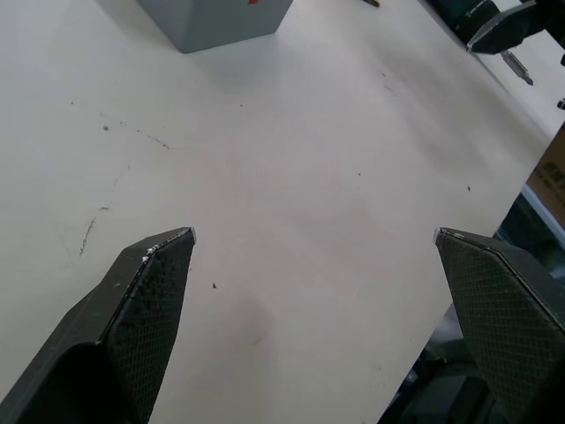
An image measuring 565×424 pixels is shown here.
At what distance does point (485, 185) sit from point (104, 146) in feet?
0.845

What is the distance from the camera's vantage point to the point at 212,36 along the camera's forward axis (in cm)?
18.4

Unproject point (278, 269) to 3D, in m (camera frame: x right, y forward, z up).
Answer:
(-0.002, 0.147, -0.024)

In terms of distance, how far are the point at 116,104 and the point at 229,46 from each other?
0.081 meters

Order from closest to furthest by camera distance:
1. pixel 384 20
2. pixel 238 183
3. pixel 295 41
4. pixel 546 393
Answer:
pixel 546 393 → pixel 238 183 → pixel 295 41 → pixel 384 20

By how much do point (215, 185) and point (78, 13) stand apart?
0.105 m

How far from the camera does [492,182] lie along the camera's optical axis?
270 mm

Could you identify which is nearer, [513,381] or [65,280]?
[513,381]

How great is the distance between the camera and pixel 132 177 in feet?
0.447

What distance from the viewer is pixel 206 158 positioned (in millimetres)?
155

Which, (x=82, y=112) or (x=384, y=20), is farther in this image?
(x=384, y=20)

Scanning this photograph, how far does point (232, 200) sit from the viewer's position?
0.152 m

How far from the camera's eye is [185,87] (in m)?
0.169

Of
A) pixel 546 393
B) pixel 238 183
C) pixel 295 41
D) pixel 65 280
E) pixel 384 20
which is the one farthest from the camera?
pixel 384 20

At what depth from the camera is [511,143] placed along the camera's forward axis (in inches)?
12.82

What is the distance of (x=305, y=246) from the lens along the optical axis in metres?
0.159

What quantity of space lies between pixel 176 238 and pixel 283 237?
0.245ft

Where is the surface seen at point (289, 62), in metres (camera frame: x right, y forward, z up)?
(0.004, 0.217, 0.094)

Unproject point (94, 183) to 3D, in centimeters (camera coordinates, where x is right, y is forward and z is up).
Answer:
(-7.0, 12.9, 1.1)

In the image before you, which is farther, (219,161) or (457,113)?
(457,113)

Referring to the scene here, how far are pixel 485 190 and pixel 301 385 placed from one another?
0.210 m

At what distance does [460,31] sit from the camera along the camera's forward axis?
37.2 centimetres

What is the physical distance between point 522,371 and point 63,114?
0.163m
